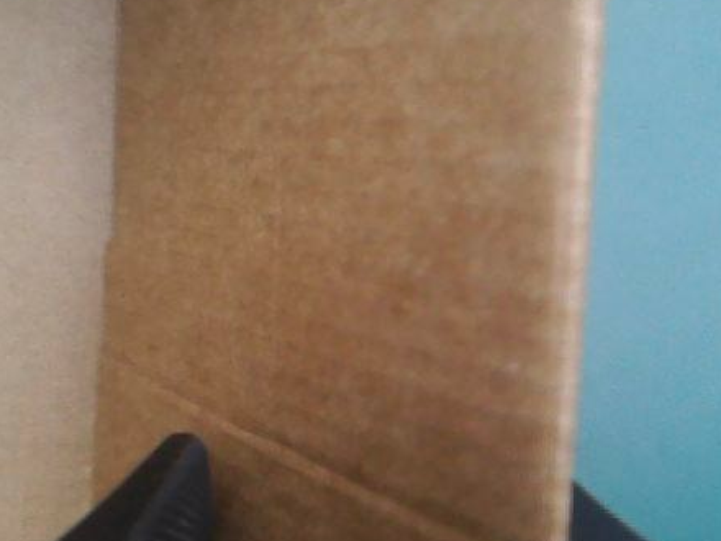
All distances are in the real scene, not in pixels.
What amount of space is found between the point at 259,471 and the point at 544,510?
5.1cm

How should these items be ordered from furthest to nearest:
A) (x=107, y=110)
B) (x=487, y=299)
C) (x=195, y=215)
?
(x=107, y=110) > (x=195, y=215) > (x=487, y=299)

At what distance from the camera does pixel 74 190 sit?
7.32 inches

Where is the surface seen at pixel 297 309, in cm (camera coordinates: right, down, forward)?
(-0.9, 0.5, 11.5)

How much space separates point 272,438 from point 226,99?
0.184 feet

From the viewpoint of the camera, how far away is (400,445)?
98mm

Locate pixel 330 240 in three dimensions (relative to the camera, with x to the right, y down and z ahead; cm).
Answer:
(-0.4, -0.4, 10.9)

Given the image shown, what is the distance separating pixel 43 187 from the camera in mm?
186

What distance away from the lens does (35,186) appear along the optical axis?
186 mm

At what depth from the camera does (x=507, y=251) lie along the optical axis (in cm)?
8.7

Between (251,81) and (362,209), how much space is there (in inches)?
1.43

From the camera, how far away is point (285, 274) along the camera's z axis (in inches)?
4.64

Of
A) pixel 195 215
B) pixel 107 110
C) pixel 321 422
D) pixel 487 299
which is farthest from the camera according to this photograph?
pixel 107 110

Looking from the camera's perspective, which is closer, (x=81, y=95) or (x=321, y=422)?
(x=321, y=422)

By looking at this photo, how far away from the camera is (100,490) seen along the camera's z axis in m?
0.18

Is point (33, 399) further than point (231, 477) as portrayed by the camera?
Yes

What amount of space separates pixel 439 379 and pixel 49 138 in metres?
0.13

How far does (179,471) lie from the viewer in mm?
104

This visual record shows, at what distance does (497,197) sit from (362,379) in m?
0.03

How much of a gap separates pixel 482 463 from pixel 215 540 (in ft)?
0.20

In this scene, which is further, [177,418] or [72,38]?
[72,38]

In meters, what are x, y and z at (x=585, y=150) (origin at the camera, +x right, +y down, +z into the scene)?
(0.023, -0.012, 0.083)

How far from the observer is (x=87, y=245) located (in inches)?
7.32
